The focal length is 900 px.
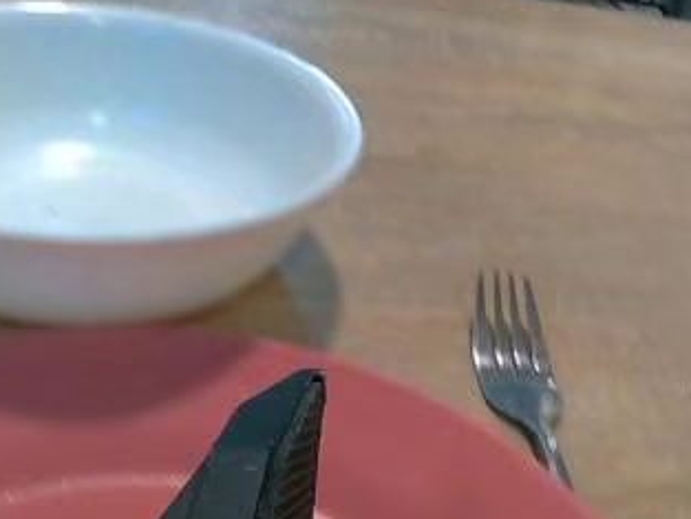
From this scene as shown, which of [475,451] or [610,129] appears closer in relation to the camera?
[475,451]

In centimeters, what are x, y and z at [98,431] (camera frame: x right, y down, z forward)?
(-5.1, 3.6, 19.2)

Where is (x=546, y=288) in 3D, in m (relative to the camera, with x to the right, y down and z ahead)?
(0.067, 0.009, 0.294)

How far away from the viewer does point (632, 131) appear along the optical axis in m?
0.436

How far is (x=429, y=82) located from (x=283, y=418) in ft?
1.220

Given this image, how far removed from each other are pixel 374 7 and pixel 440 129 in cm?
16.7

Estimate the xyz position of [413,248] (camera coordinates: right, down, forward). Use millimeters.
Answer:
(23, -4, 300)

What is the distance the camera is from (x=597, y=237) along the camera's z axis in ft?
1.096

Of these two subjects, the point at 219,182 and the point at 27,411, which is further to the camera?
the point at 219,182

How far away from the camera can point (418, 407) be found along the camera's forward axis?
20.4cm

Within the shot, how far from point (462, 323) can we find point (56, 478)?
0.127 metres

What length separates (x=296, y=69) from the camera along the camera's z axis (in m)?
0.297

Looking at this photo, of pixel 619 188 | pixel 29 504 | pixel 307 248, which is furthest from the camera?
pixel 619 188

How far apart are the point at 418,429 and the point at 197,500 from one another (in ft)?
0.407

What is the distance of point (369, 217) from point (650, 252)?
0.108 metres

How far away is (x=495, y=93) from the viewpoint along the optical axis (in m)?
0.448

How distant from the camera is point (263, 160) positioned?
295 millimetres

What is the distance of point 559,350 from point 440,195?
0.095 m

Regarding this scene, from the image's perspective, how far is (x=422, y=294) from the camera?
0.276 metres

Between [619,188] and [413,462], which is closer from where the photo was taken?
[413,462]

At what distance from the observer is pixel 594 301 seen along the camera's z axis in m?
0.292

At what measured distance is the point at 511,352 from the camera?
0.258 meters

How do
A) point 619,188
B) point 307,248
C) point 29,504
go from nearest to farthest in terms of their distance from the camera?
1. point 29,504
2. point 307,248
3. point 619,188
